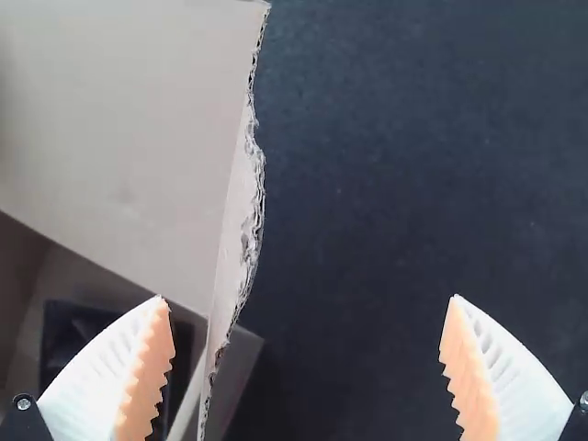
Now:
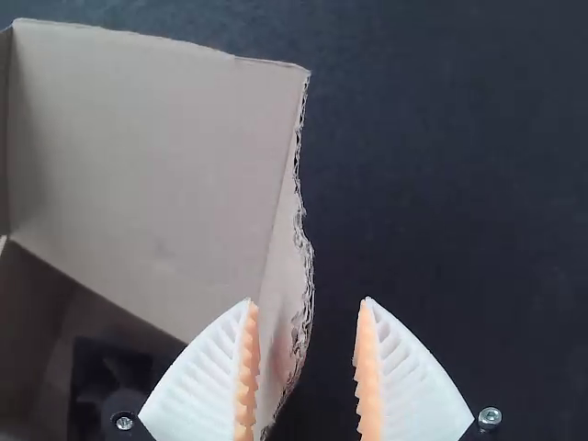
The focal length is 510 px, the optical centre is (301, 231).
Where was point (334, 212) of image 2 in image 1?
[307, 167]
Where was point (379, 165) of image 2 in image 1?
[353, 121]
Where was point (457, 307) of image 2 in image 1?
[435, 263]
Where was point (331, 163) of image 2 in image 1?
[304, 119]
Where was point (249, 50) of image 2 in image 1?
hidden
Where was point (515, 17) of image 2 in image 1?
out of view
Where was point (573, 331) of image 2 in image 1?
[556, 291]
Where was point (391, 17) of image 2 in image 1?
out of view
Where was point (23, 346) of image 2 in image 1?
out of view
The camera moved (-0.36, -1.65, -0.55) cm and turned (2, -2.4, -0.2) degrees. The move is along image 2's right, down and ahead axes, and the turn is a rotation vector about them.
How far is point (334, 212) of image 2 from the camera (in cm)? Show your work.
In image 1: (307, 167)
Lens distortion: small
Without the rotation = (307, 167) rotated by (-2, 2.4, 0.2) degrees = (329, 185)
Parallax in y = 185 - 212 = -27 px
Pixels from centre = 185 - 231 = -46 px
Depth = (focal length * move down - pixels from centre * move ahead) / parallax = (510 * (-1.65) - (-46) * (-0.55)) / (-27) = (-841.5 - 25.3) / (-27) = -866.8 / (-27) = 32.1 cm
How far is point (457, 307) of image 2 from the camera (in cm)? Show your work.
In image 1: (435, 263)
Lens distortion: too large to triangulate
Estimated depth ~ 28.7 cm
